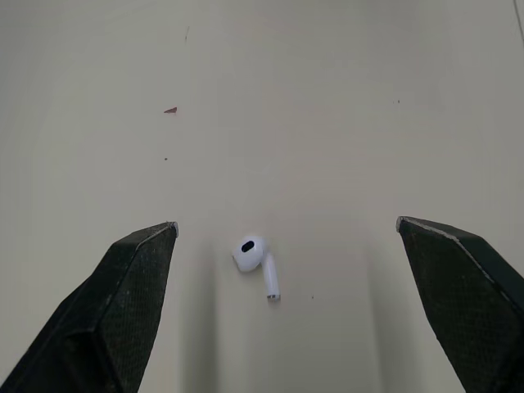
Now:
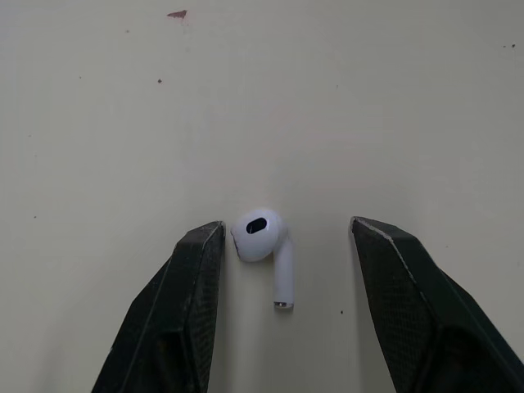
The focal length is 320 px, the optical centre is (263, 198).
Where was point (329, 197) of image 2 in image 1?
[300, 226]
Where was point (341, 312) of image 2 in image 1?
[321, 302]
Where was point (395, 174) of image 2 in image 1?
[342, 204]
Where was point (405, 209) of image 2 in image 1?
[352, 226]
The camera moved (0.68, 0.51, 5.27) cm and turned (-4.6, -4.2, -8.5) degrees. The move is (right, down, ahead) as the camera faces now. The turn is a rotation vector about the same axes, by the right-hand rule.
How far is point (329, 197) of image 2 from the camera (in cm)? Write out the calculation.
Match in image 1: (300, 226)
Lens distortion: small
Without the rotation = (300, 226) rotated by (4.6, 4.2, 8.5) degrees = (321, 207)
Shift in y = 207 − 197 = 10 px
Pixels from centre = 207 − 198 = 9 px
Depth = (focal length × move down − pixels from centre × move ahead) / shift = (320 × 0.51 − 9 × 5.27) / 10 = (163.2 − 47.43) / 10 = 115.77 / 10 = 11.6 cm
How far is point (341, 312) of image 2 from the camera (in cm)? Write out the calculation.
Match in image 1: (321, 302)
Lens distortion: small
Without the rotation = (321, 302) rotated by (4.6, 4.2, 8.5) degrees = (330, 285)
Shift in y = 285 − 312 = -27 px
Pixels from centre = 285 − 198 = 87 px
Depth = (focal length × move down − pixels from centre × move ahead) / shift = (320 × 0.51 − 87 × 5.27) / (-27) = (163.2 − 458.49) / (-27) = -295.29 / (-27) = 10.9 cm
